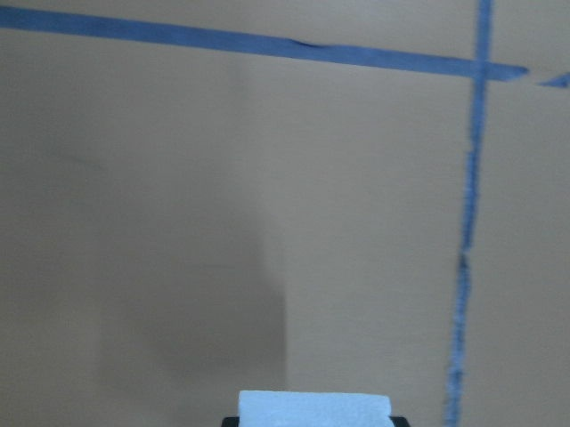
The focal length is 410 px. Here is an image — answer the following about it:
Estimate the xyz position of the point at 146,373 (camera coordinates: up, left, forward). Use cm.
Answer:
(-8.2, 7.2, 21.4)

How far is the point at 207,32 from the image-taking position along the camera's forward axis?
21.3 centimetres

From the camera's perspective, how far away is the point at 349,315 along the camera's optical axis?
234 millimetres

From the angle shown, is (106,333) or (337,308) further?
(337,308)

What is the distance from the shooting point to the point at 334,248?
23.0 centimetres

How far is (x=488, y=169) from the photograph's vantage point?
0.247 metres

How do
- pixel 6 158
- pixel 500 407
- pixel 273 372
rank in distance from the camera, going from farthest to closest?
pixel 500 407 → pixel 273 372 → pixel 6 158

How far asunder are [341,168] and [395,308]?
3.41 inches

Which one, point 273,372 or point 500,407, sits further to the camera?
point 500,407

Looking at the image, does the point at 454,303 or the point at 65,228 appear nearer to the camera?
the point at 65,228

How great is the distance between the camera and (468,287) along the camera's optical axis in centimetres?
24.7

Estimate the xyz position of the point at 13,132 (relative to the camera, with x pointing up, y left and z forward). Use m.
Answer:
(0.040, 0.131, 0.199)

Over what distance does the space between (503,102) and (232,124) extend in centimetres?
16.2

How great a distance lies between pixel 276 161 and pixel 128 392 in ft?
0.469

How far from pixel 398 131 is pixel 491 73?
0.069 metres

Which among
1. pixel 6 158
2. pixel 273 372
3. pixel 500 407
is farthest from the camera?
pixel 500 407

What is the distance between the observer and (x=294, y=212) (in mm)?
225

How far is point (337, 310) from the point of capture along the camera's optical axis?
23.2cm

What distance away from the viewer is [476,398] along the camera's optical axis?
0.250 m

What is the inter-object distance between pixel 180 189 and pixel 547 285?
22.9 cm

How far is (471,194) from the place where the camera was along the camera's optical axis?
9.65 inches

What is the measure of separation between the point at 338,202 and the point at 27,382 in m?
0.184

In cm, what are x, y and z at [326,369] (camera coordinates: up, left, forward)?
(-8.7, -2.3, 23.2)
